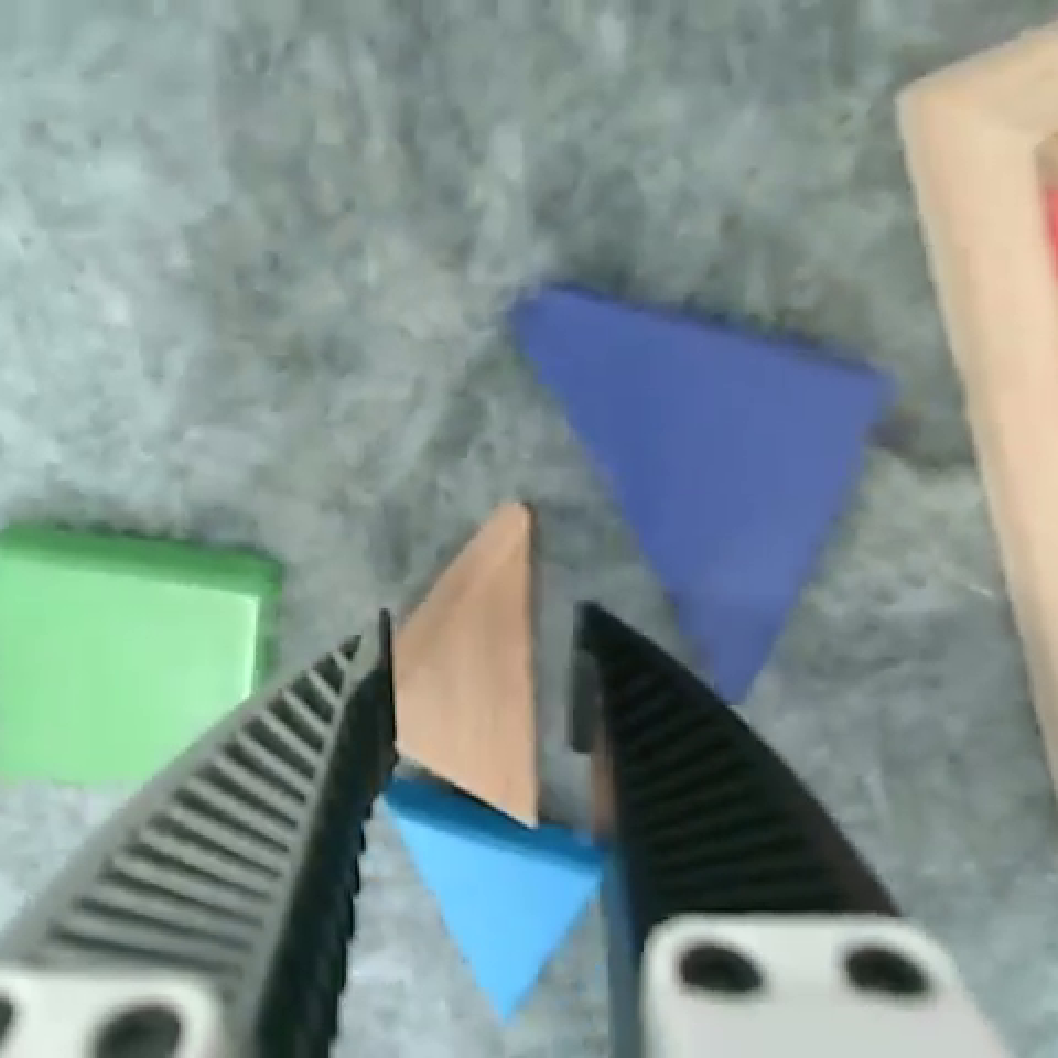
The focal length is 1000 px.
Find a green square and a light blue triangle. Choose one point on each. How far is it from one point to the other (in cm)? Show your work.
Green square: pixel (120, 649), depth ≈ 11.9 cm
Light blue triangle: pixel (499, 889), depth ≈ 13.5 cm
Gap in the image plane ≈ 5.7 cm
Depth gap = 13.5 - 11.9 = 1.6 cm
Total distance = sqrt(gap in the image plane^2 + depth gap^2) = sqrt(5.7^2 + 1.6^2) = 5.9 cm
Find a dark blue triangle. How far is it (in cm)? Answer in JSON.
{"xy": [713, 452], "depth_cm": 10.6}
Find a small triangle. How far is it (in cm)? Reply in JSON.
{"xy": [474, 695], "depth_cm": 12.5}
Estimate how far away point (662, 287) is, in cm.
10.8
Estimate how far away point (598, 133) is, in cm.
10.0
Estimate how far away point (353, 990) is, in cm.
15.4
